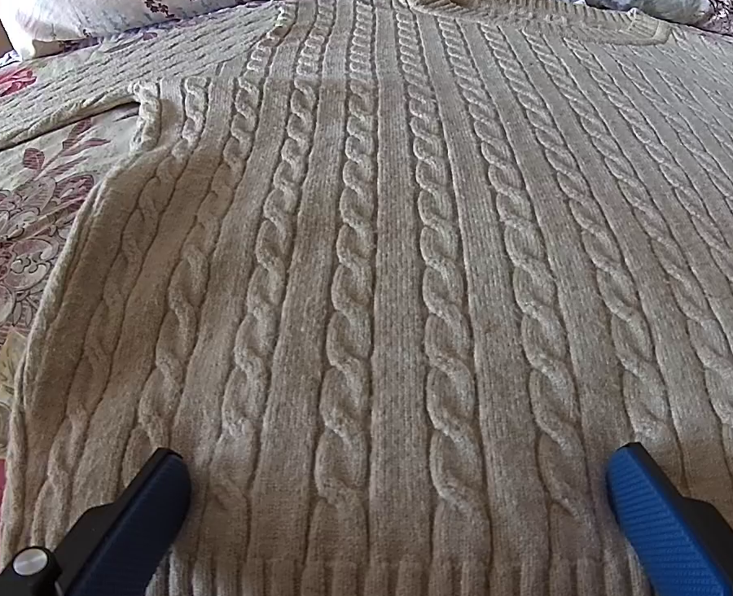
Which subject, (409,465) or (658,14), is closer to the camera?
(409,465)

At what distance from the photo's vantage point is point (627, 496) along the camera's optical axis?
0.08m

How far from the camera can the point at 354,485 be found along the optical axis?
0.314 ft

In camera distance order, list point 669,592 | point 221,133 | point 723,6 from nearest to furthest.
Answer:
point 669,592
point 221,133
point 723,6

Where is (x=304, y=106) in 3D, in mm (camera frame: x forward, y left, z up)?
(205, 28, 83)

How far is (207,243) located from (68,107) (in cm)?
21.0

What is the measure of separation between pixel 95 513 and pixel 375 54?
0.27m

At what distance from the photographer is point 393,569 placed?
0.09 m

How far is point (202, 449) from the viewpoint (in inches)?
3.98

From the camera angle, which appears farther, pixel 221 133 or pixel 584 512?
pixel 221 133

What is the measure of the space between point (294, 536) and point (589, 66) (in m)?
0.29

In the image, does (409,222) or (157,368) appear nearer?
(157,368)

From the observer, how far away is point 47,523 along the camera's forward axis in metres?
0.09

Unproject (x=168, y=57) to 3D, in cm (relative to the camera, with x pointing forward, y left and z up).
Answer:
(30.9, 14.3, 17.2)

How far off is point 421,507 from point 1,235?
0.21m

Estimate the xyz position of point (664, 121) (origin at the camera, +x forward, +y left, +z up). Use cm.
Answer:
(20.5, -14.6, 9.0)

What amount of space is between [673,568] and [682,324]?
0.248ft

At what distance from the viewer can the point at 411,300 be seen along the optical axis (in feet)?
0.42

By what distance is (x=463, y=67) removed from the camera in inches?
9.61

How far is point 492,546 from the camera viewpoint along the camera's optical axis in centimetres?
8.6

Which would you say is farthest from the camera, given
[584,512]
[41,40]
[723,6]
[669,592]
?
[41,40]

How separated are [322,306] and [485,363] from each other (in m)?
0.04

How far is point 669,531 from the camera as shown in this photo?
6.9cm
